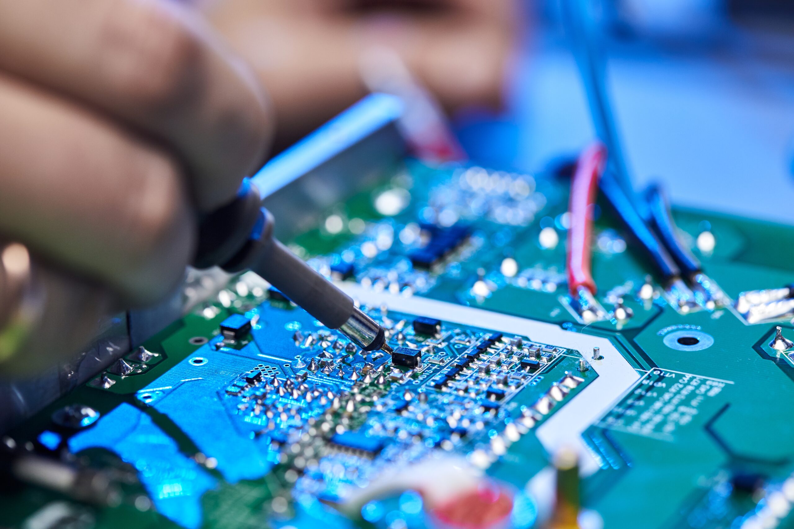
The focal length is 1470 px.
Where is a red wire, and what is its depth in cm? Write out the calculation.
Position in the image: (583, 216)
Edge pixels: (575, 296), (592, 143)
Span in the image = √((592 - 575)² + (296 - 143)²) = 154 px
Actual span ≈ 2.3 cm
Depth = focal length × actual span / span in the image = 1470 × 2.3 / 154 = 22.0 cm
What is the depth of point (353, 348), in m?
0.181
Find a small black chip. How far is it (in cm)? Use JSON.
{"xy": [358, 443], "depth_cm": 16.0}
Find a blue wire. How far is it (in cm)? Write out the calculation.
Position in the image: (638, 227)
Edge pixels: (602, 176), (674, 277)
Span in the image = √((674 - 602)² + (277 - 176)²) = 124 px
Actual span ≈ 1.8 cm
Depth = focal length × actual span / span in the image = 1470 × 1.8 / 124 = 21.3 cm
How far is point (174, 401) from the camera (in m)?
0.172
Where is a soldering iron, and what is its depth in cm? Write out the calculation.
Position in the image: (278, 266)
Edge pixels: (209, 214), (390, 352)
Span in the image = √((390 - 209)² + (352 - 214)²) = 228 px
Actual span ≈ 2.6 cm
Depth = focal length × actual span / span in the image = 1470 × 2.6 / 228 = 16.8 cm
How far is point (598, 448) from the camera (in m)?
0.162
